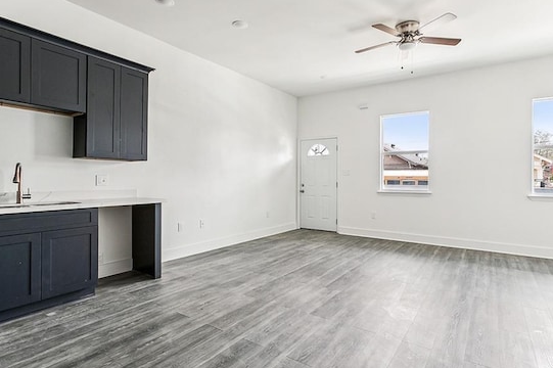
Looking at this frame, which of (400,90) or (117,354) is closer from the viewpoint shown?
(117,354)

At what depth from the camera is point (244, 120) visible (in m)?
5.89

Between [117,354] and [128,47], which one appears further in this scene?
[128,47]

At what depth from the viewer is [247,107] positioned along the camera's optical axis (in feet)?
19.6

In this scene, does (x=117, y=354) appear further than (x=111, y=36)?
No

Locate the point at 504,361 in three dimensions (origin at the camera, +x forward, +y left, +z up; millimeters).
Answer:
(2067, -1512, -1176)

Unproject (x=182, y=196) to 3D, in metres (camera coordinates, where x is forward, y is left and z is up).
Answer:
(4.67, 1.41, -0.19)

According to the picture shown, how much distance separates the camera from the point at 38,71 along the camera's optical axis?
9.60 feet

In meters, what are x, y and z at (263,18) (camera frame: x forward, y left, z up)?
(3.68, 0.16, 1.96)

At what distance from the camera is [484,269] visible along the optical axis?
4143 millimetres

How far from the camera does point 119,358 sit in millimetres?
2072

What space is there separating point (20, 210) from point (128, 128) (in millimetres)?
1451

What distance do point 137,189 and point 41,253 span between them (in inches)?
57.2

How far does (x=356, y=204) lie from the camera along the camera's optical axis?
654 centimetres

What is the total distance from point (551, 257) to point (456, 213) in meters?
1.40

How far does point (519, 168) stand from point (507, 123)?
0.75m

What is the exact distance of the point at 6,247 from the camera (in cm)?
255

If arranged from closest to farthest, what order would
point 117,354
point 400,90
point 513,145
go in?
1. point 117,354
2. point 513,145
3. point 400,90

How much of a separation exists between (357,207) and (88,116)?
199 inches

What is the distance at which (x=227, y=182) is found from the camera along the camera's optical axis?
5504mm

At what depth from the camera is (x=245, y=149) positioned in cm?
592

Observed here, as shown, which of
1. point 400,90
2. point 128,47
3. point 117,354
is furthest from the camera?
point 400,90

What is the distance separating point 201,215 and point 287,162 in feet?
9.03
